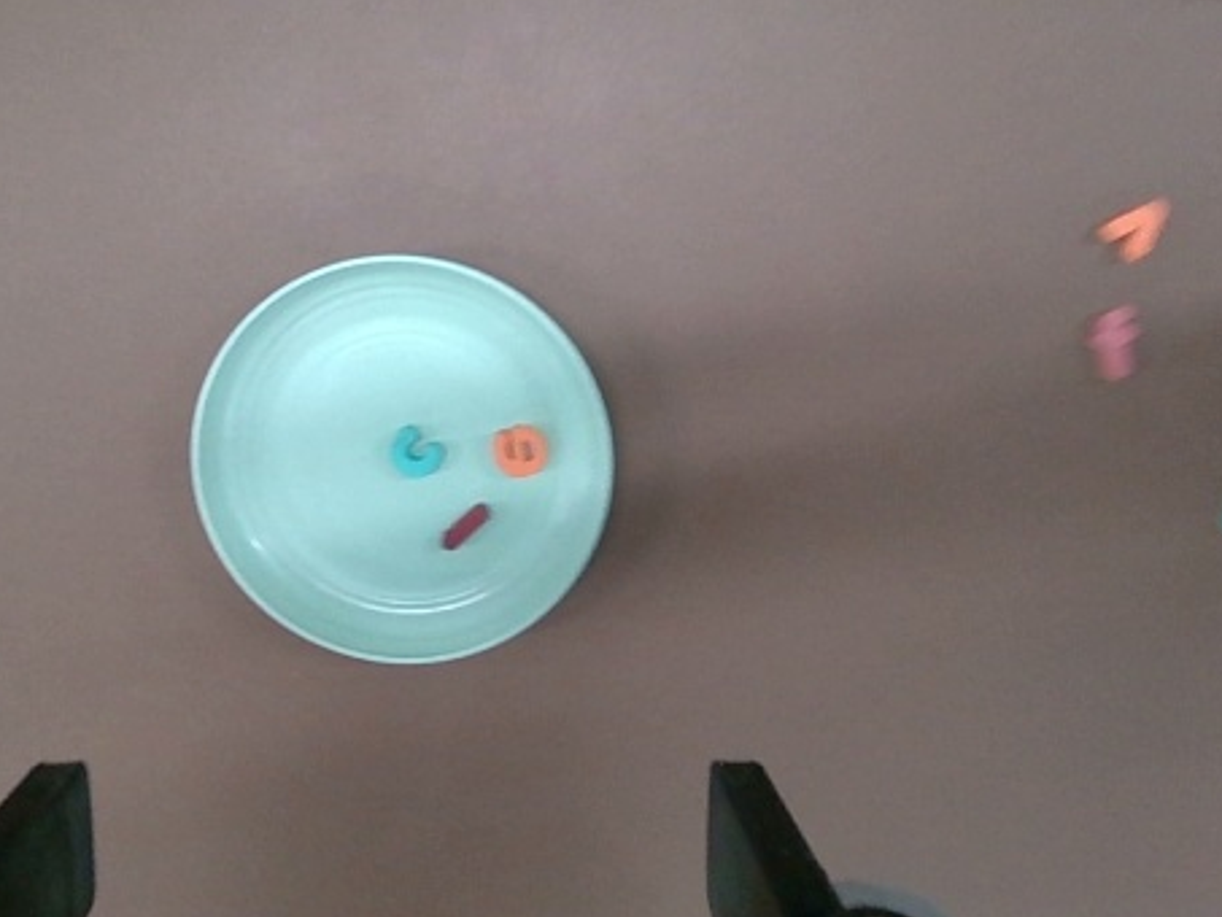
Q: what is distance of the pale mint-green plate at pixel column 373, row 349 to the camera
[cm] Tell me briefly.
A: The pale mint-green plate at pixel column 373, row 349 sits 50.3cm from the camera.
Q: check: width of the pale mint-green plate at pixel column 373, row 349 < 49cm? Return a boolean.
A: true
